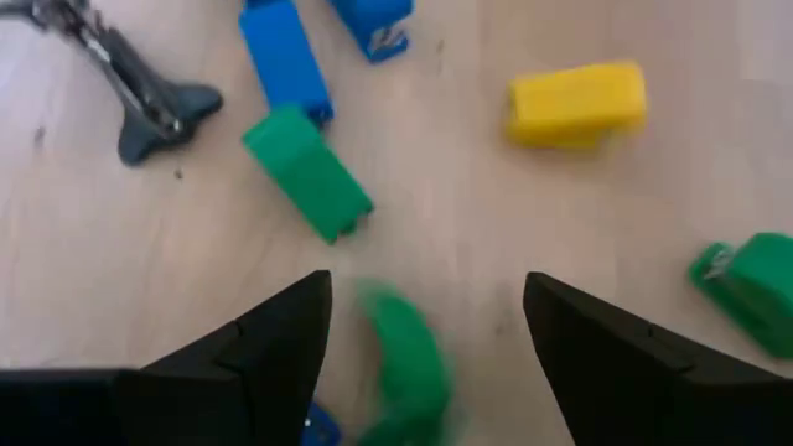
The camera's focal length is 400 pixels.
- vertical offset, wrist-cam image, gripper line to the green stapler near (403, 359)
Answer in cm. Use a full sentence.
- Measured in the wrist cam image, the green stapler near (403, 359)'s vertical distance from the end effector's aim line is 1.8cm down.
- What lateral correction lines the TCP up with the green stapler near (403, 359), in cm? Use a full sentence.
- The horizontal offset in the image from the tool tip to the green stapler near (403, 359) is 0.9cm left.
